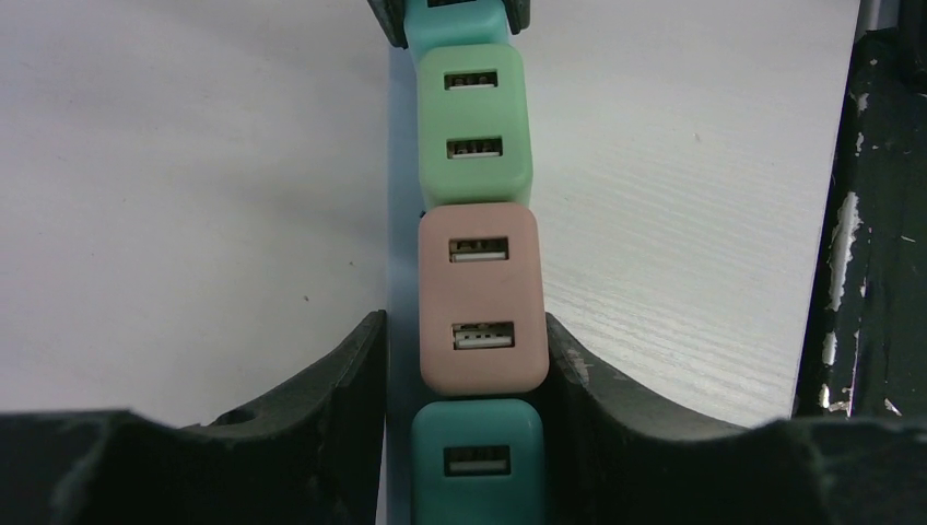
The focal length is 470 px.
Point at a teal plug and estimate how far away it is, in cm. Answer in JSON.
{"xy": [478, 438], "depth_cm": 9.1}
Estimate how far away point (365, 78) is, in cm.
19.6
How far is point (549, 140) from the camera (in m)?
0.186
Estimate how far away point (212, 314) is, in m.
0.171
